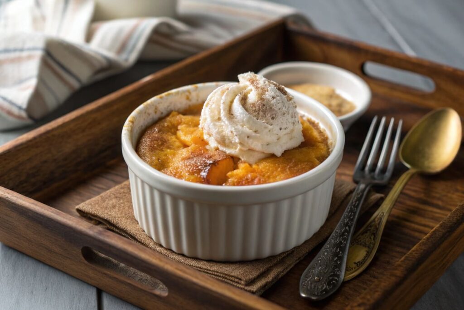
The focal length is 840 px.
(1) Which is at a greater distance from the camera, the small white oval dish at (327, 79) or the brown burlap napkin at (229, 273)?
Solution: The small white oval dish is the farther one.
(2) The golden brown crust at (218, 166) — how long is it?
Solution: 9.5 cm.
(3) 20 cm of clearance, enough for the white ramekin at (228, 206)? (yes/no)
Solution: yes
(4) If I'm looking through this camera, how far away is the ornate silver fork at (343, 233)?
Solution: Approximately 42.3 cm.
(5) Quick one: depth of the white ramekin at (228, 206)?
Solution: Approximately 39.6 cm.
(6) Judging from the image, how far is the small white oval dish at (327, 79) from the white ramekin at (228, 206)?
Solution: roughly 21.1 cm
